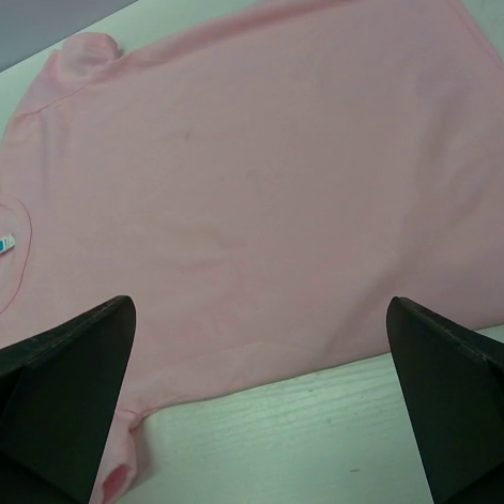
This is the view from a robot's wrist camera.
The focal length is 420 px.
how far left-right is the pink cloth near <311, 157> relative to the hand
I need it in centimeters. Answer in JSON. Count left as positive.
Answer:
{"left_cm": -4.9}
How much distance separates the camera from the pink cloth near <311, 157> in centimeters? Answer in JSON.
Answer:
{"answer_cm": 38.1}
